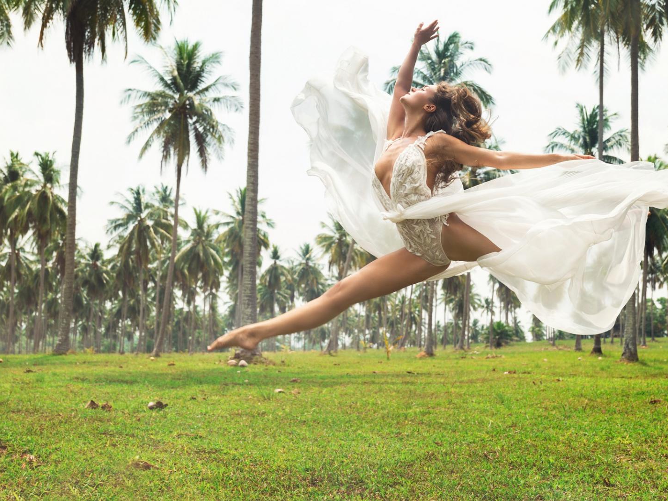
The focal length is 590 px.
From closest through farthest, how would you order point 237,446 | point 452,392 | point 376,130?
point 376,130 → point 237,446 → point 452,392

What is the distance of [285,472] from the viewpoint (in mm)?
4727

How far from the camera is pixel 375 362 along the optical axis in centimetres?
2103

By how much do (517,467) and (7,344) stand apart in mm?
59522

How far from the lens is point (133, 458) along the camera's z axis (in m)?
5.04

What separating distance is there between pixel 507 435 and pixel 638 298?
87.5 feet

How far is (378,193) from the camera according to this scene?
13.2 feet

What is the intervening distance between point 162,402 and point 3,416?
184 cm

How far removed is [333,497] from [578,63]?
2163cm

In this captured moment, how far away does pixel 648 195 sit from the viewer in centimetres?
394

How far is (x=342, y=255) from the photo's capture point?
46.3 metres

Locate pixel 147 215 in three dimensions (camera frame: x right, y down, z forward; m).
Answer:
(-12.76, -2.37, 40.21)

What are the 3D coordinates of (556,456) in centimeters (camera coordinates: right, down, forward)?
(198, 184, 520)

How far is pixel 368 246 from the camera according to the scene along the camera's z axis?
15.4ft

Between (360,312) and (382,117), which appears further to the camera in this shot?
(360,312)

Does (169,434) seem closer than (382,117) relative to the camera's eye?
No

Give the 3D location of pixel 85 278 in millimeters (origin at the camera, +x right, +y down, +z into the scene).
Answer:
(-21611, 2398, 51247)

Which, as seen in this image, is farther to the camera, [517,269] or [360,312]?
[360,312]

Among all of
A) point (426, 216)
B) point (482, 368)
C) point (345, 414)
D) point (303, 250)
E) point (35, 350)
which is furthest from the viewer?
point (303, 250)

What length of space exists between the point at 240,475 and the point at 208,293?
5757 centimetres

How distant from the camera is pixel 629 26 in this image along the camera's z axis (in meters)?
16.9

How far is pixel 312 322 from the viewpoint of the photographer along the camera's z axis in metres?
3.61

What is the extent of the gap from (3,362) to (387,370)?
10299 mm
